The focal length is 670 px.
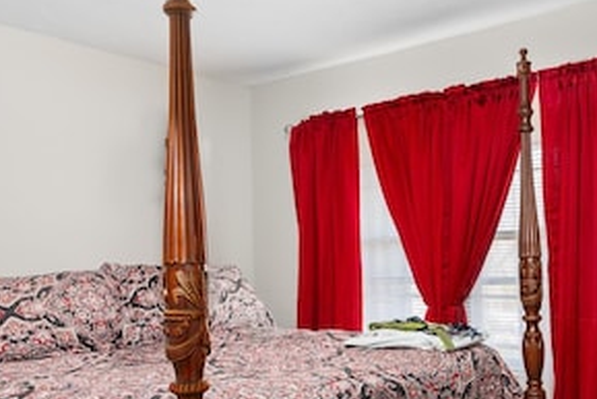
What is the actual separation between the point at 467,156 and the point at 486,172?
0.14 metres

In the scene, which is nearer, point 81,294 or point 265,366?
point 265,366

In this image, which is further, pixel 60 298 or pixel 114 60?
pixel 114 60

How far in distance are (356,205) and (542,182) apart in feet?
3.70

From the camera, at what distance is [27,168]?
346 centimetres

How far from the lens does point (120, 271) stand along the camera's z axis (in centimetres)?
325

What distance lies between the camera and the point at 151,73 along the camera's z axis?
158 inches

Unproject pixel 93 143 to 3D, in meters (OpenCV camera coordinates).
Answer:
(-1.07, -0.29, 3.73)

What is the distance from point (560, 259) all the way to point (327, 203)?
1.46 meters

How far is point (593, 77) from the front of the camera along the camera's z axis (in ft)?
9.59

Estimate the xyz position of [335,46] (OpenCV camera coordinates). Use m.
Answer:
(0.22, -0.84, 3.75)

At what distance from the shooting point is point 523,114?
256 cm

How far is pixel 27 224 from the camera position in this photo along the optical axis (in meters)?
3.43

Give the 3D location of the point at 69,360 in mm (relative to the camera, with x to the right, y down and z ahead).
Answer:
(-855, 615, 2589)

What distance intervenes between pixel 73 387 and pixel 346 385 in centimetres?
81

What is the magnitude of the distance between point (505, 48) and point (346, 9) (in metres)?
0.84

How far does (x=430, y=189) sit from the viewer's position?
11.4 feet

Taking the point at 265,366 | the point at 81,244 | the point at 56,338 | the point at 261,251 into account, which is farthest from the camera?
the point at 261,251

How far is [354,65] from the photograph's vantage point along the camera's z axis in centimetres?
400

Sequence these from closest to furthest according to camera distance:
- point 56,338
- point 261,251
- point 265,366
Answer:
point 265,366 → point 56,338 → point 261,251

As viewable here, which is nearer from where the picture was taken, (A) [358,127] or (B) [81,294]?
(B) [81,294]

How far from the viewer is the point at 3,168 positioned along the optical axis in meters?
3.38

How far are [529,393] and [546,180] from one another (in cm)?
107
